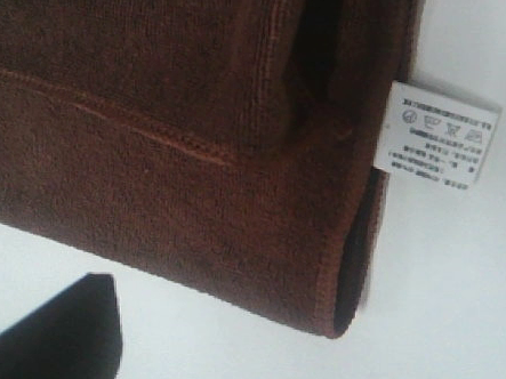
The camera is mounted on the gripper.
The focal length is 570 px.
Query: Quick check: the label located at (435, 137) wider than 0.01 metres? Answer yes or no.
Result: yes
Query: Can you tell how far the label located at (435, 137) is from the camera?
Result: Roughly 15.7 centimetres.
